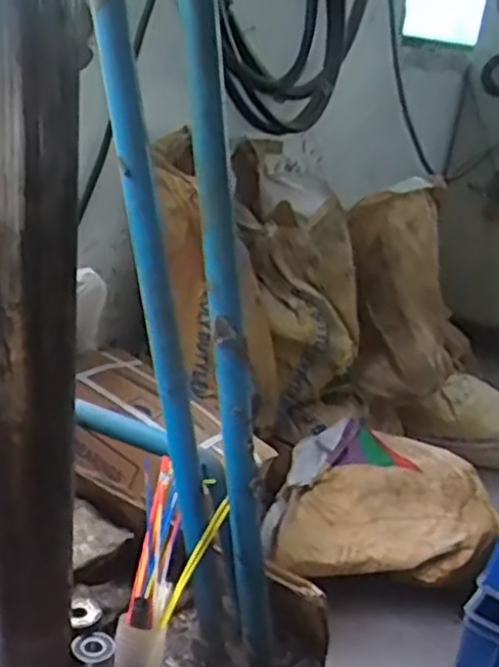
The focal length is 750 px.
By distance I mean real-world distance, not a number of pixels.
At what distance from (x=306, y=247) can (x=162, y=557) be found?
3.256 ft

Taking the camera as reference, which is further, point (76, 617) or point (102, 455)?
point (102, 455)

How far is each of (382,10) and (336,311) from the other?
74.6cm

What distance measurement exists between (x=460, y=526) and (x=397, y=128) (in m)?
1.195

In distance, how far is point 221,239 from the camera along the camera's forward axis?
0.555 m

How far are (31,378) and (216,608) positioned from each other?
357 millimetres

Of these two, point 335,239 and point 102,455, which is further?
point 335,239

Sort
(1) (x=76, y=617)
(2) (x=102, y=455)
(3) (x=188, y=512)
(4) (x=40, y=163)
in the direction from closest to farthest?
(4) (x=40, y=163)
(1) (x=76, y=617)
(3) (x=188, y=512)
(2) (x=102, y=455)

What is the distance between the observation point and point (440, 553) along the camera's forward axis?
1.350 metres

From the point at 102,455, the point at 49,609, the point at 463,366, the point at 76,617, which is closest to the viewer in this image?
the point at 49,609

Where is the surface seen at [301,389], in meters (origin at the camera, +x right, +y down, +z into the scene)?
(0.112, 0.124, 1.637)

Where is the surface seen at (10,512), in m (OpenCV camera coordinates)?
(-0.159, 0.118, 0.478)

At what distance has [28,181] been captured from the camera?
0.403 meters

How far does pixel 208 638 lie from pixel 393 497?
32.82 inches

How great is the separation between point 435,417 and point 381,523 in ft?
2.188

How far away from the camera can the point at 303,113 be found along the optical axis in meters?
1.822

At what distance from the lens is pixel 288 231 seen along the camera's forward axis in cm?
153.1

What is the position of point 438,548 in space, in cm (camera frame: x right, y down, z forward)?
(34.6, 39.5, 135.5)

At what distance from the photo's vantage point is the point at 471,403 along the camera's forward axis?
198.9 cm

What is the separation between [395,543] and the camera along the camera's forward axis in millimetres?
1361

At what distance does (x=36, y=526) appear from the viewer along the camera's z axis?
485 mm

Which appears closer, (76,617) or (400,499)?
(76,617)

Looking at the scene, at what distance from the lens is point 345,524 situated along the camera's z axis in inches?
55.31
